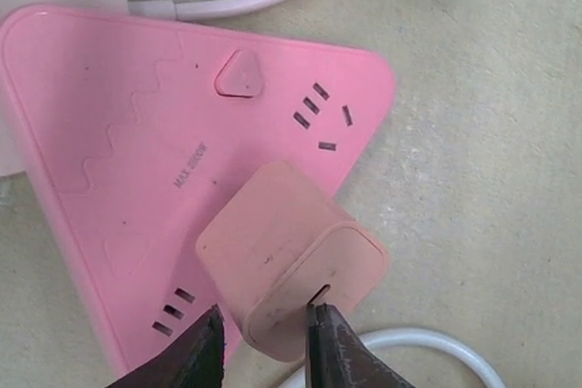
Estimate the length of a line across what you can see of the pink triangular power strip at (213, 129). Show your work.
Physical size ≈ 12.5 cm
Opposite edges: (42, 204), (380, 57)
Size in pixels = √((380 − 42)² + (204 − 57)²) = 369 px
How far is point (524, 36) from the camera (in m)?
0.26
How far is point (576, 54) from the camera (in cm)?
26.5
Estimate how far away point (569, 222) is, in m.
0.26
